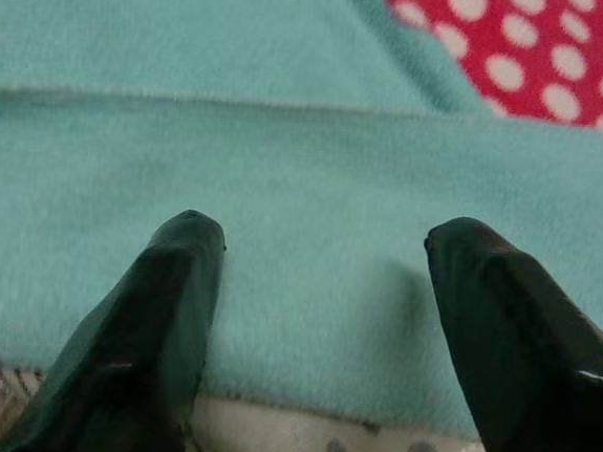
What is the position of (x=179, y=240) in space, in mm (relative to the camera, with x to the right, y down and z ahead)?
(-23, 3, 79)

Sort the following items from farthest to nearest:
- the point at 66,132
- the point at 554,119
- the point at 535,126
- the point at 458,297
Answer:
the point at 554,119 > the point at 535,126 > the point at 66,132 > the point at 458,297

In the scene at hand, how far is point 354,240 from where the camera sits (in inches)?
4.49

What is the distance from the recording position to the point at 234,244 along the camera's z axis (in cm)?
10.7

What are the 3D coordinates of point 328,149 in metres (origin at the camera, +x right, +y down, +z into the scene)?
(0.008, -0.023, 0.125)

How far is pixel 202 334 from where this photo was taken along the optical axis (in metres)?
0.080

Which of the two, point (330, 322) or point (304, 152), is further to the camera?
point (304, 152)

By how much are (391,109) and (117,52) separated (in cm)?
8.6

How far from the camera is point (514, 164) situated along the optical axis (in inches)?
5.41

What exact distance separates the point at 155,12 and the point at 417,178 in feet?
0.318

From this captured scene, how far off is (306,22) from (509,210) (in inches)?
3.62

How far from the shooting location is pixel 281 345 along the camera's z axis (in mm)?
97

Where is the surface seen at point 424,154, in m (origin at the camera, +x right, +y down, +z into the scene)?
(0.038, -0.022, 0.132)

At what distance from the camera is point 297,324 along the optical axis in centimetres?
10.0

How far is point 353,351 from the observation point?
10.1cm

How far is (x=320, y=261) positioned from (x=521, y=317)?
5.3cm

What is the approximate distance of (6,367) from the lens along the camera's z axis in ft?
0.286

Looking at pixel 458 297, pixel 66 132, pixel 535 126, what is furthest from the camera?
pixel 535 126

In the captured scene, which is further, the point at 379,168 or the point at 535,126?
the point at 535,126

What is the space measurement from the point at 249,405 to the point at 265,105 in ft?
0.270

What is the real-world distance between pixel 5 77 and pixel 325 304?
0.104m

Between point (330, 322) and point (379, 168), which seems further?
point (379, 168)

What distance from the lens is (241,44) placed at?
0.131m
